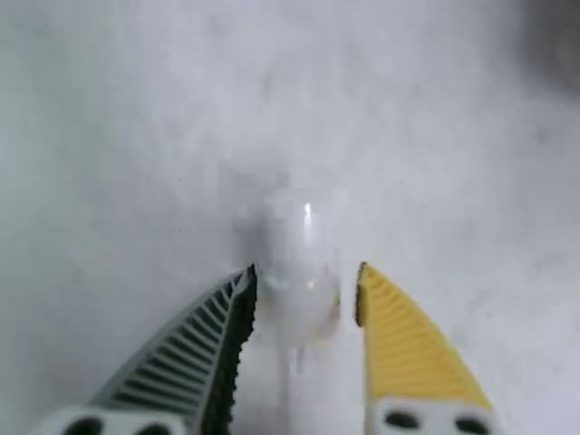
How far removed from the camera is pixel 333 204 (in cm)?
13.4

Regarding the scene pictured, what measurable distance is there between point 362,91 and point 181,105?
60 mm

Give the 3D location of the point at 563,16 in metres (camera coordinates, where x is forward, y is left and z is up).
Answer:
(0.119, -0.080, 0.059)

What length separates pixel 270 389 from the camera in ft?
0.481

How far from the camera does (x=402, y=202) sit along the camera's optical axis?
0.432 ft

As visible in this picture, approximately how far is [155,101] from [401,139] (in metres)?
0.082

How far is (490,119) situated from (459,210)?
0.029 m

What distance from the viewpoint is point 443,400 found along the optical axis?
8.0 cm

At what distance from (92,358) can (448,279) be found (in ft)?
0.423

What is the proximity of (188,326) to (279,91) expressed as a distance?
0.255ft

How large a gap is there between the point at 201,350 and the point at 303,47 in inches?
3.74

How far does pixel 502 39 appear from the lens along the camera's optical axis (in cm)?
12.2

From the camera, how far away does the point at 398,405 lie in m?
0.078

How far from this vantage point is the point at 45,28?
0.457ft

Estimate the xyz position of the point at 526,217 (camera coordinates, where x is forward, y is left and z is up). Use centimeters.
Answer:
(12.7, -7.3, 0.0)

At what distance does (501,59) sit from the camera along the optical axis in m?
0.123

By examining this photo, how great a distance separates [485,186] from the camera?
128mm

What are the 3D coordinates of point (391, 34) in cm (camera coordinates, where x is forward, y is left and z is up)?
(12.6, -3.1, 5.6)
